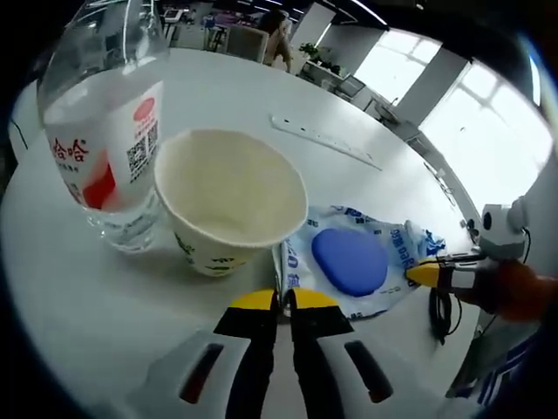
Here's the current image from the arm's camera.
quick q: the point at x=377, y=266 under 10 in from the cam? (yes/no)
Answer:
yes
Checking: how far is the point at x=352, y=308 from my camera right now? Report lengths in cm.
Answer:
~14.2 cm
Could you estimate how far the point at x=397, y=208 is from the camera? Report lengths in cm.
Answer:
~31.6 cm
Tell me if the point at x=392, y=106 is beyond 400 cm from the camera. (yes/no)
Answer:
no
